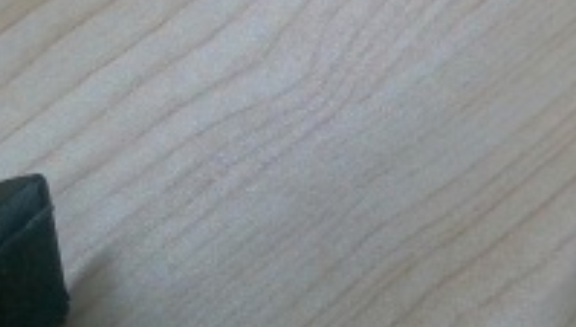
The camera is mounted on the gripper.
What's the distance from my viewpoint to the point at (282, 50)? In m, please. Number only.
0.124

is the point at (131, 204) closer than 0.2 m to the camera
yes

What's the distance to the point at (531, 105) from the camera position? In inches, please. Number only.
4.6

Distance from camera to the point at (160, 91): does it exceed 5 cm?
yes

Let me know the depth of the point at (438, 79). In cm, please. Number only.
12.0

